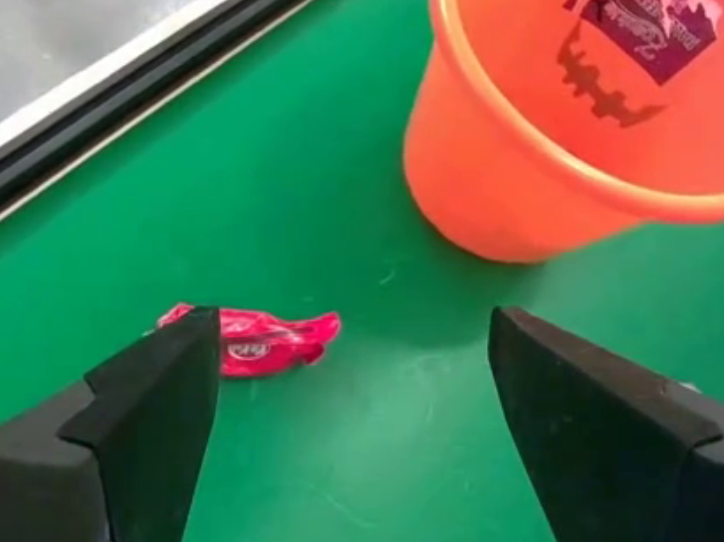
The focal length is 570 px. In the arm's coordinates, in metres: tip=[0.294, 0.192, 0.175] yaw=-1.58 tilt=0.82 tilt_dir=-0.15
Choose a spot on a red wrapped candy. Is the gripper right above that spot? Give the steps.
Red wrapped candy: pixel (255, 338)
Where the gripper would land: (278, 444)
Gap right in the image ≈ -0.013 m
Gap up in the image ≈ 0.046 m
Image right, in the arm's axes = (cos(yaw), sin(yaw)) = (cos(-1.58), sin(-1.58)) = (-0.009, -1.000)
Image up, in the arm's axes = (-sin(yaw), cos(yaw)) = (1.000, -0.009)
Move = gap right × image right + gap up × image up = -0.013 × (-0.009, -1.000) + 0.046 × (1.000, -0.009) = (0.046, 0.013) m
Target = tip + move = (0.294, 0.192) + (0.046, 0.013) = (0.340, 0.205) m
Distance to move = √(0.046² + 0.013²) = 0.048 m
Lined up (within 0.02 m)? 0.048 ≥ 0.02, so no
